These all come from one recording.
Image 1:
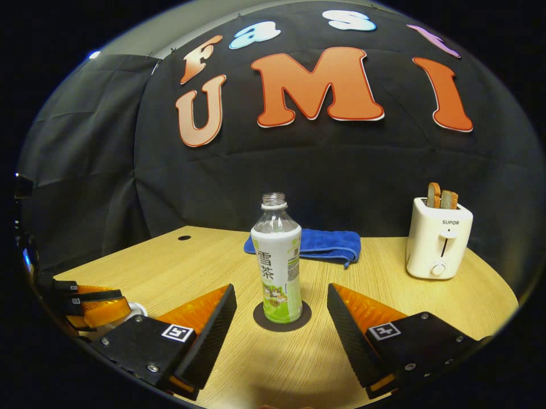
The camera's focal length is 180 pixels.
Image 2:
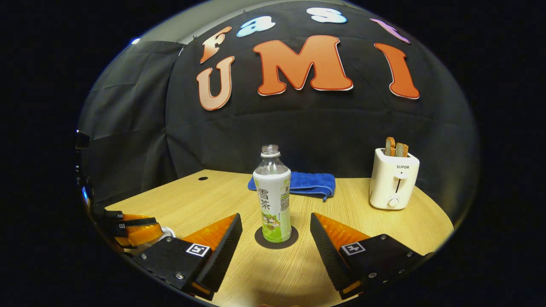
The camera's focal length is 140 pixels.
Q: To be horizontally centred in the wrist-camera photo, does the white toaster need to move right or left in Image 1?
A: left
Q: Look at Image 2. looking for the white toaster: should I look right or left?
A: right
